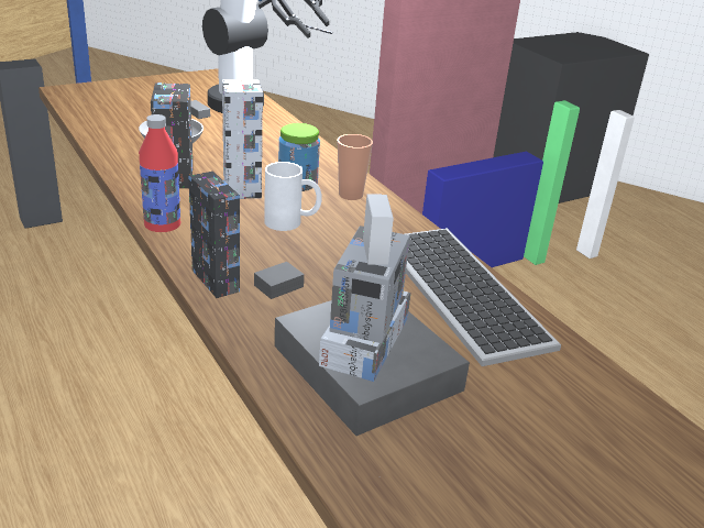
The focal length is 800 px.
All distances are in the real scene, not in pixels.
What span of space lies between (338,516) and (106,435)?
58.62 inches

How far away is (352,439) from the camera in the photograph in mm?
973

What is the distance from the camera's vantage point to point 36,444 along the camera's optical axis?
7.021 ft

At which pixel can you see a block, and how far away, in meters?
(278, 279), 1.225 meters

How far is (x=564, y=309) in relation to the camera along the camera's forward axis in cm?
288.6

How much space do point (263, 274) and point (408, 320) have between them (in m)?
0.257

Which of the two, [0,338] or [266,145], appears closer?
[266,145]

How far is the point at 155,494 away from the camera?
2023 mm

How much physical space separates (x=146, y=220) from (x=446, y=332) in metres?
0.557

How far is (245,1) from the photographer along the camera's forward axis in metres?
1.746

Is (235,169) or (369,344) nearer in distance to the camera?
(369,344)

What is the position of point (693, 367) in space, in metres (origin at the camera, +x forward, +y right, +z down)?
(2.640, 1.131, 0.344)

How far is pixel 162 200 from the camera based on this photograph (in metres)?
1.341

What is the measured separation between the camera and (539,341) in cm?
114.6

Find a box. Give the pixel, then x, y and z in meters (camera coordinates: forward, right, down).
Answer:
[215,233], at (1.153, -0.198, -0.044)

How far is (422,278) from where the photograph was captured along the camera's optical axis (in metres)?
1.273

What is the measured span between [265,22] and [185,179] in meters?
0.512

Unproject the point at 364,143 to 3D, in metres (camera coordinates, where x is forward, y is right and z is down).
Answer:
(1.515, 0.024, -0.229)

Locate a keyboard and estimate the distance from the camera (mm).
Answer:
(474, 300), 1225 mm

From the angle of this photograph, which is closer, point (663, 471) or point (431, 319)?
point (663, 471)
